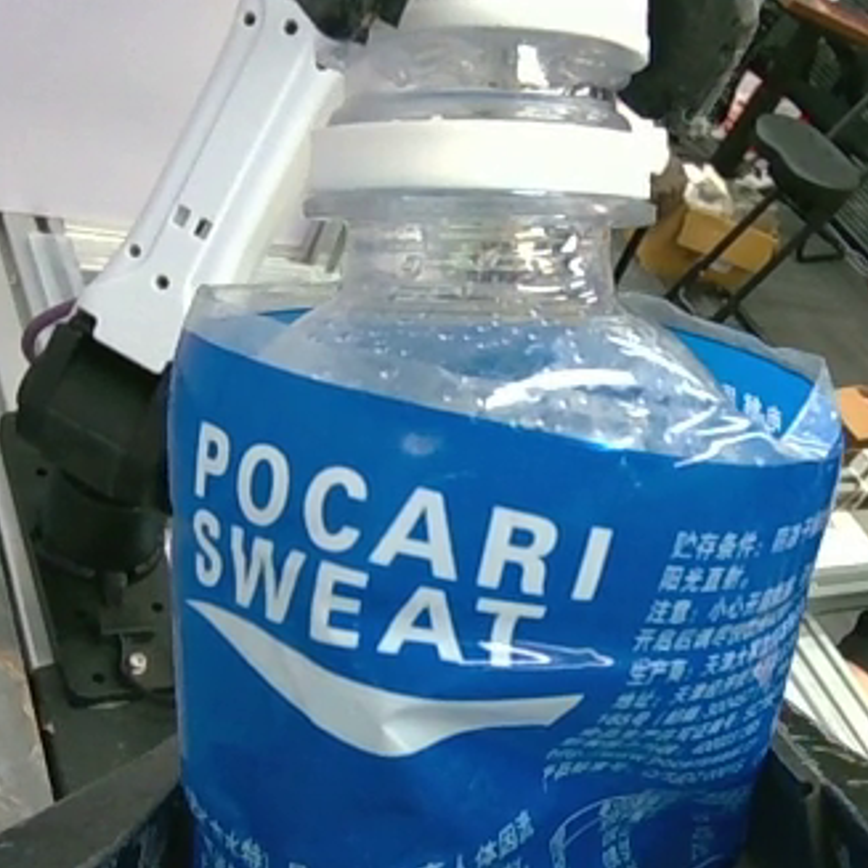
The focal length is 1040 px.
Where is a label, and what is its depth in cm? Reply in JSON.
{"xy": [489, 672], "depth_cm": 8.0}
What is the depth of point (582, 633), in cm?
8.1
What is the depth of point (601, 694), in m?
0.084
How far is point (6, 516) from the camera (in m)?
0.560
